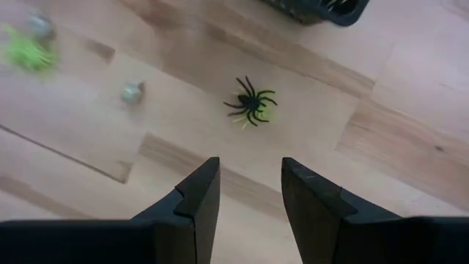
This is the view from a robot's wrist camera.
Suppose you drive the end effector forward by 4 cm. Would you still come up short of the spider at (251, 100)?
Yes.

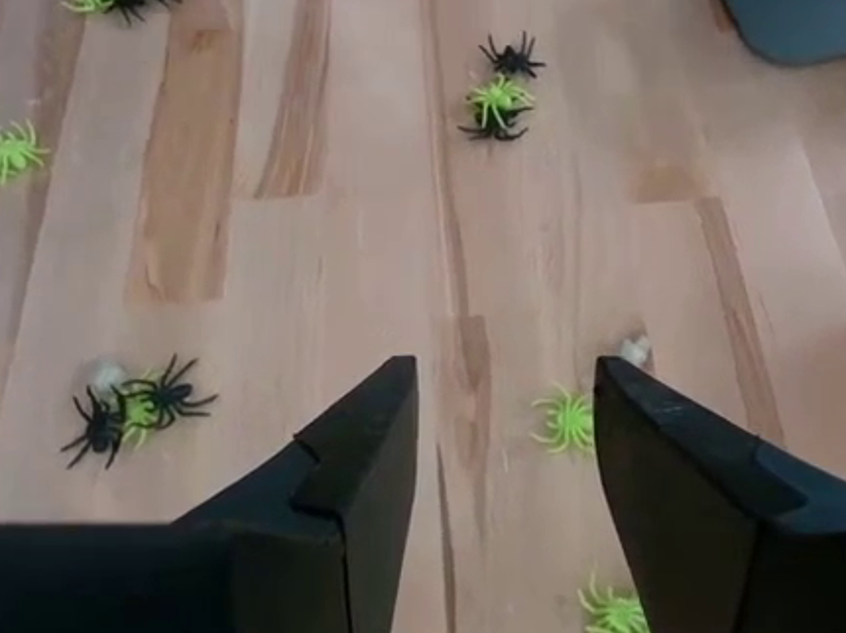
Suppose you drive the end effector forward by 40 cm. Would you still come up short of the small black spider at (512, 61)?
No.

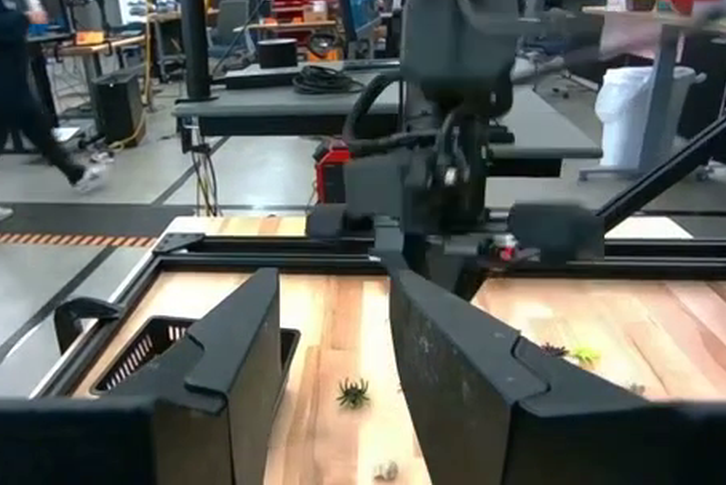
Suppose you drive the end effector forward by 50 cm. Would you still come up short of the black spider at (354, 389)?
No.

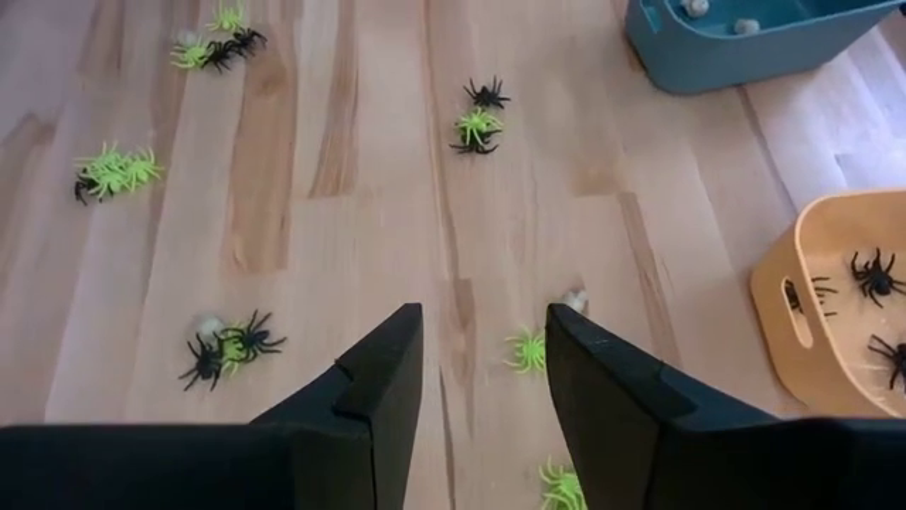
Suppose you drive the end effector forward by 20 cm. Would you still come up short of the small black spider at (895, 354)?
No.

